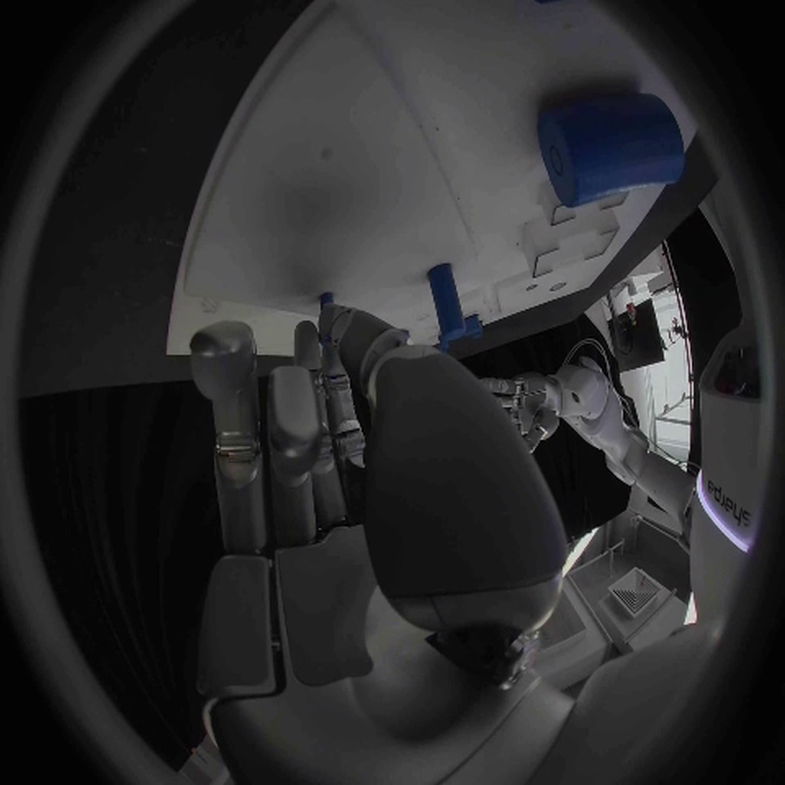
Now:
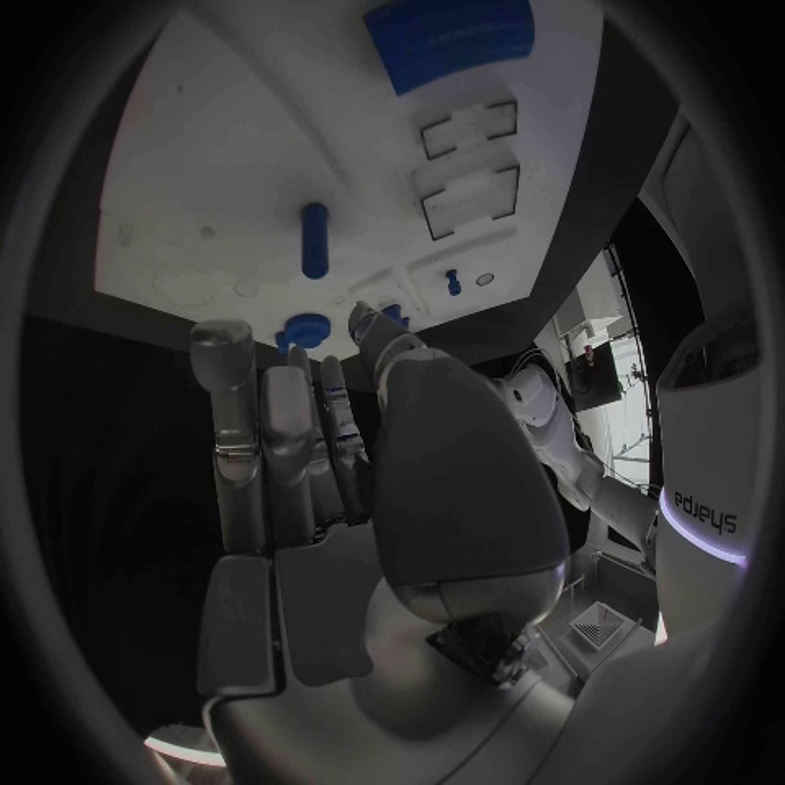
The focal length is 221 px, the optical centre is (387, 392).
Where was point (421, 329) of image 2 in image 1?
[487, 323]
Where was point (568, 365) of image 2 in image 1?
[610, 323]
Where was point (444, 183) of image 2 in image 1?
[557, 242]
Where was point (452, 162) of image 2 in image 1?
[568, 226]
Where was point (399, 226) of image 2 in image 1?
[499, 260]
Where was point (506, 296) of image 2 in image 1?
[569, 291]
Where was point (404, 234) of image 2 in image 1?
[501, 265]
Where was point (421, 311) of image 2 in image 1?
[493, 312]
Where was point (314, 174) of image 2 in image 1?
[451, 239]
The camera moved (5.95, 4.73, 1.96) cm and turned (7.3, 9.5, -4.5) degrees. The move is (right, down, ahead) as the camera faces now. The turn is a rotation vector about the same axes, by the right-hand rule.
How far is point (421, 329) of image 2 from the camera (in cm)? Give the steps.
In image 1: (487, 323)
Lens distortion: too large to triangulate
Depth ~ 34.8 cm
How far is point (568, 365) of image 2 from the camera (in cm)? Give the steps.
In image 1: (610, 323)
Lens distortion: too large to triangulate
Depth ~ 149.9 cm
